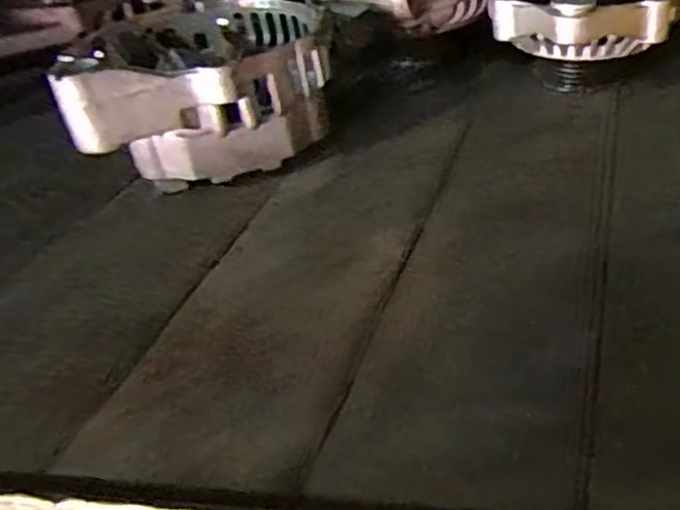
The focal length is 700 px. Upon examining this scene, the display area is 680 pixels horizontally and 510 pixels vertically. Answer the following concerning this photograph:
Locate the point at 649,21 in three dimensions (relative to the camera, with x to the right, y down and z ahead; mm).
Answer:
(172, -130, 357)

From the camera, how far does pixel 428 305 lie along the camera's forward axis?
28.4 centimetres

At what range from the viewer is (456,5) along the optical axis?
436mm

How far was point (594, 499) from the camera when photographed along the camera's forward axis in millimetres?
195

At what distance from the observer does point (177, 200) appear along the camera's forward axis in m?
0.403

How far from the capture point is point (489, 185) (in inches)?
13.72

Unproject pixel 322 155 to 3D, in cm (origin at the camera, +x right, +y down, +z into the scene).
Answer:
(-0.6, -5.6, 40.3)

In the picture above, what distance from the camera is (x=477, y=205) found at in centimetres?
33.4

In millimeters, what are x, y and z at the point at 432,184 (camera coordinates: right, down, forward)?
(50, -37, 355)

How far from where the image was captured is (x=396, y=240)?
0.321 m

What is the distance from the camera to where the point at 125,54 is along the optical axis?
0.409 metres

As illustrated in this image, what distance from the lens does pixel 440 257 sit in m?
0.308

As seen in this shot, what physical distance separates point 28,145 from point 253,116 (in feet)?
1.104
